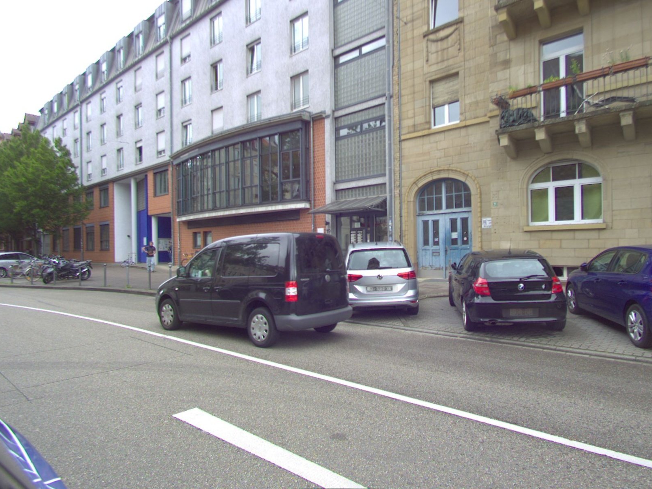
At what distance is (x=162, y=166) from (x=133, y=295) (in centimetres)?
1579

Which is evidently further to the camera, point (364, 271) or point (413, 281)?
point (413, 281)

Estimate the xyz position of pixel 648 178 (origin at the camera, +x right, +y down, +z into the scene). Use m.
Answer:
(8.39, -1.66, 10.26)

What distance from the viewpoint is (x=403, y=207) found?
1578 cm

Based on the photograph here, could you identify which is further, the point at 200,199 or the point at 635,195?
the point at 200,199

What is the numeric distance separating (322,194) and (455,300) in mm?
10220

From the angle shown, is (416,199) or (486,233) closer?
(486,233)

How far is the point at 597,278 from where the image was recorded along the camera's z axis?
23.7 feet

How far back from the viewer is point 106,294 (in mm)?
16479

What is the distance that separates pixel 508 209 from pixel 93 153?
38654 millimetres

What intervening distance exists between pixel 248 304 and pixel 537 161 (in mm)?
10027

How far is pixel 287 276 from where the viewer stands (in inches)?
238

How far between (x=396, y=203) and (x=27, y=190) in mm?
30216

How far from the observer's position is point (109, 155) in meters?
36.2

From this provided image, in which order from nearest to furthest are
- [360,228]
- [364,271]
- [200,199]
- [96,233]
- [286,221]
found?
[364,271], [360,228], [286,221], [200,199], [96,233]

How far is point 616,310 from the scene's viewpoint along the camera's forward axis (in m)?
6.62

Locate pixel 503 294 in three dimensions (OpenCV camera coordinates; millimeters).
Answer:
(2991, 821, 6730)

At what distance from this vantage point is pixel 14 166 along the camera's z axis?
33296 mm

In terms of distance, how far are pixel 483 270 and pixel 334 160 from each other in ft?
41.7

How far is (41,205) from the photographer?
32.2 meters

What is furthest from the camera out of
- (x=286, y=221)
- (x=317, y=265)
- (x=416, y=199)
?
(x=286, y=221)

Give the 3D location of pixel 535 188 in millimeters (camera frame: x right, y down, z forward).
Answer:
(6499, -1675, 12339)

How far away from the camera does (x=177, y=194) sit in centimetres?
2724
